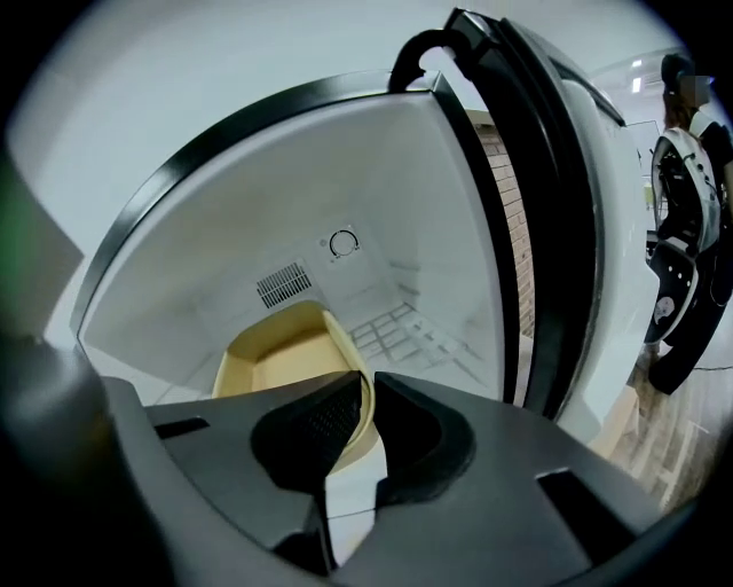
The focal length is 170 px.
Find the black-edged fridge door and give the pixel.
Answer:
(540, 229)

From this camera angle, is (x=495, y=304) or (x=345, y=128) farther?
(x=495, y=304)

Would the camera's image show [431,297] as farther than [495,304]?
Yes

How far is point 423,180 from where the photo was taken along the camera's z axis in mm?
109

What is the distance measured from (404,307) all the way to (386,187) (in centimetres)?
19.3

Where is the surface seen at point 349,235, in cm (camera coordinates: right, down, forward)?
(-3.1, -8.9, 28.0)

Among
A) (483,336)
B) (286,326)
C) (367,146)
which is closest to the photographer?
(367,146)

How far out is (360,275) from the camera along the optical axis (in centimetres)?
29.7

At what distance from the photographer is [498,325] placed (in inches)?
4.43

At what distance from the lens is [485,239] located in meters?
0.094

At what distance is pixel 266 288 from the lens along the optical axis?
0.889 feet

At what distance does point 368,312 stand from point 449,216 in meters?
0.231

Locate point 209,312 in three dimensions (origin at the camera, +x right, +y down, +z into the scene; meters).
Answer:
(-0.297, 0.043, 0.254)

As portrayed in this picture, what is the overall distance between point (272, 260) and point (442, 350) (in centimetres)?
28.4

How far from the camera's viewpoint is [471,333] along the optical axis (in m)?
0.143

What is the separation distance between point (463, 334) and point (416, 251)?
0.316ft

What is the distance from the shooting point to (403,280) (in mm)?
253

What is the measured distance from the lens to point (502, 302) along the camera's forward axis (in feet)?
0.352
